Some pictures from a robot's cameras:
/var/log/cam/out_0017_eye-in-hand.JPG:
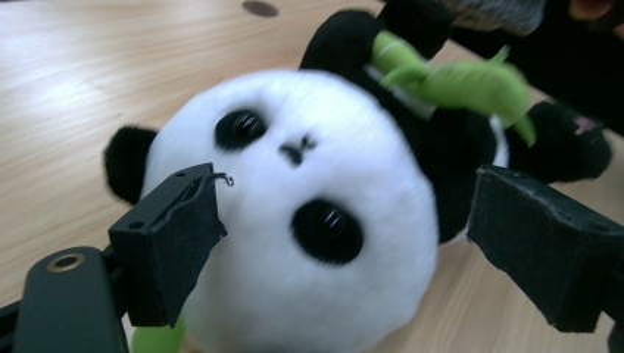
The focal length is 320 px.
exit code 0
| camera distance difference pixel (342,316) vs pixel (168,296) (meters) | 0.064 |
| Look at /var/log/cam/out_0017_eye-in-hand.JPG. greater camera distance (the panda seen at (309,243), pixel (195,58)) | pixel (195,58) |
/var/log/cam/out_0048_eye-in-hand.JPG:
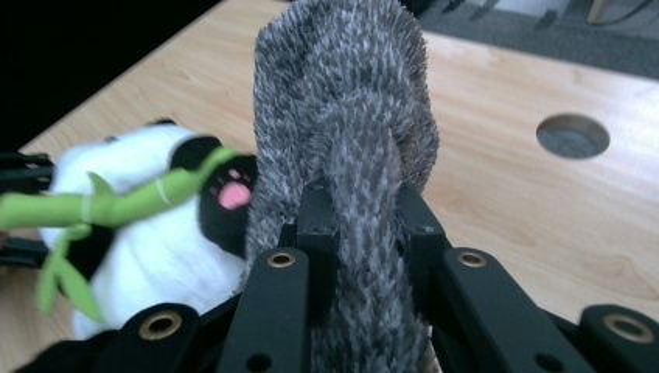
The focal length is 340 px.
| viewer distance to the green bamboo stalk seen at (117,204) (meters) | 0.179 |
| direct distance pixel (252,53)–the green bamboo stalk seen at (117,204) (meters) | 0.332 |
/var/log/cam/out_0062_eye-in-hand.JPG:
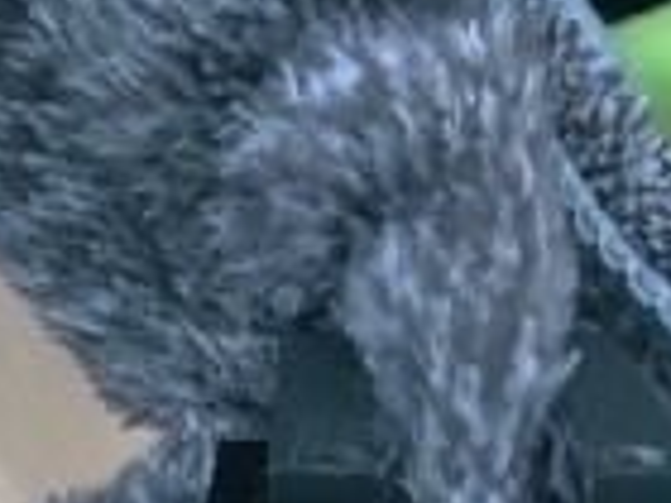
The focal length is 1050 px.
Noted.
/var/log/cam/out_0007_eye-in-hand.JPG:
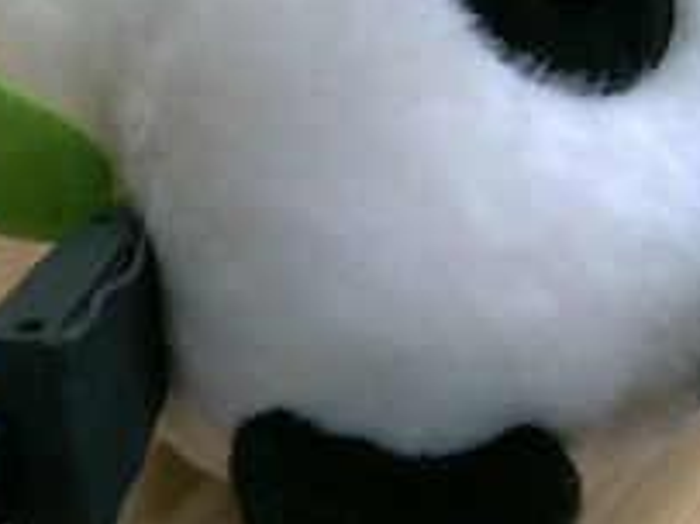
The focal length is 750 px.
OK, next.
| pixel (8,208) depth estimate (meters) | 0.096 |
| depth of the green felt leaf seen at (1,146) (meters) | 0.090 |
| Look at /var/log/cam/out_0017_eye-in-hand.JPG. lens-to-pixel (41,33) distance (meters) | 0.278 |
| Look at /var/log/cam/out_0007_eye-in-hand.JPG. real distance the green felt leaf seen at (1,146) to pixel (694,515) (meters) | 0.134 |
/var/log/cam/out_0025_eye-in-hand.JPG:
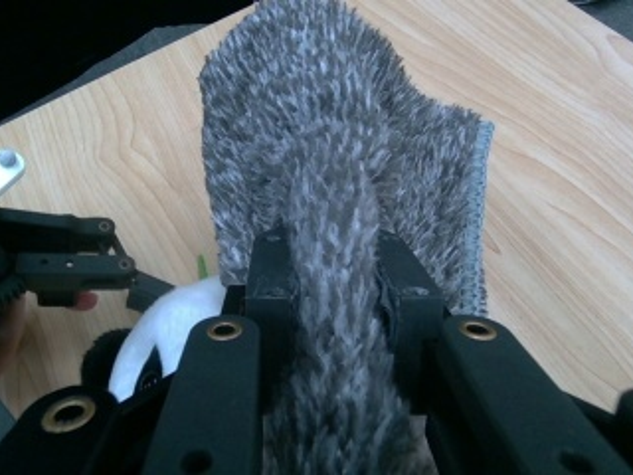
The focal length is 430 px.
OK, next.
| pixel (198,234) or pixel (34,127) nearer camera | pixel (198,234) |
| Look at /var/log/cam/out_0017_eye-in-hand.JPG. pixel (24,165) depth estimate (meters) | 0.193 |
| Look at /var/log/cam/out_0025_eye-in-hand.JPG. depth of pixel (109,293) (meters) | 0.266 |
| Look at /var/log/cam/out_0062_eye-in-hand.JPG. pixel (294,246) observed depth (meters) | 0.094 |
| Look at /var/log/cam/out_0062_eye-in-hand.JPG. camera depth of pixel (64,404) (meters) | 0.253 |
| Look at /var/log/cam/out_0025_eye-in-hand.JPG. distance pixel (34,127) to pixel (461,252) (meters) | 0.350 |
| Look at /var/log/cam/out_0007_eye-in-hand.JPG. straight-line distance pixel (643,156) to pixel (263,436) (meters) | 0.049 |
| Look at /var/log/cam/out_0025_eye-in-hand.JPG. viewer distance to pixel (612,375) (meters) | 0.225 |
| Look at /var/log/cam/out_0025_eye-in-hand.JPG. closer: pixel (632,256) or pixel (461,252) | pixel (461,252) |
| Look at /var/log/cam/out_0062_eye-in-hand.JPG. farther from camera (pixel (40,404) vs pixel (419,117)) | pixel (40,404) |
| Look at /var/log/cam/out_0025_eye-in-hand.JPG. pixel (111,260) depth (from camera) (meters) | 0.192 |
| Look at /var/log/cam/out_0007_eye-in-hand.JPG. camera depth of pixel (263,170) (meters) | 0.081 |
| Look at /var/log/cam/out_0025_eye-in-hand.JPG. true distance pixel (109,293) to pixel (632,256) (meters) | 0.311 |
